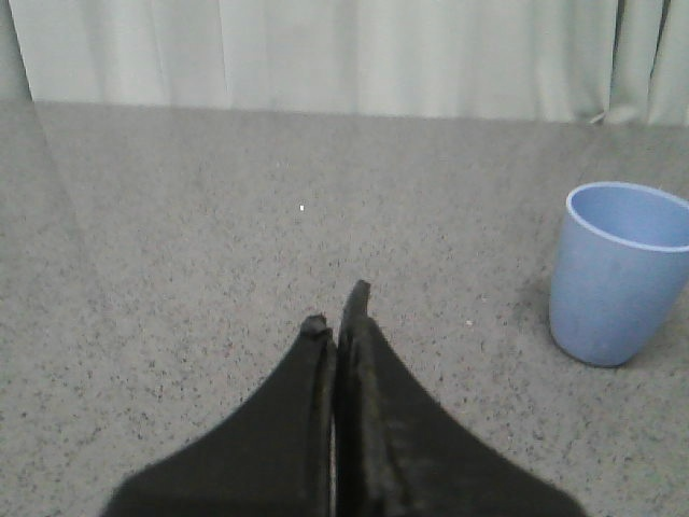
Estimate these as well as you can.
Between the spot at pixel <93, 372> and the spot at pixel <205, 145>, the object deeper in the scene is the spot at pixel <205, 145>.
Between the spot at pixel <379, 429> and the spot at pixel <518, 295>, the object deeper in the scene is the spot at pixel <518, 295>.
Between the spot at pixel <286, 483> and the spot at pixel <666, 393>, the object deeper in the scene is the spot at pixel <666, 393>.
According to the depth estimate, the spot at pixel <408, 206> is 20.8 inches from the camera.
